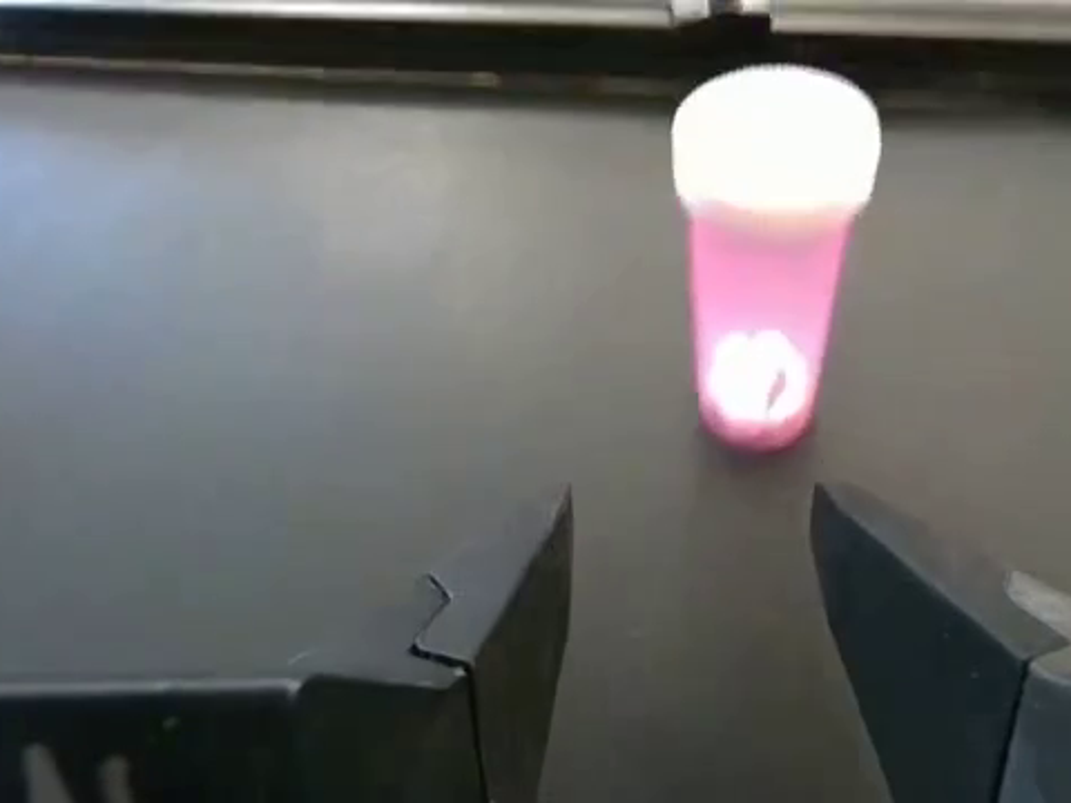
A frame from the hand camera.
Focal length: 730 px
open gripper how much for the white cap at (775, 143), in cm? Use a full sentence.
The physical width of the white cap at (775, 143) comes out to 2.6 centimeters.
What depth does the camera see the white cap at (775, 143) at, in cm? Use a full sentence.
The image puts the white cap at (775, 143) at a depth of 9.3 centimeters.
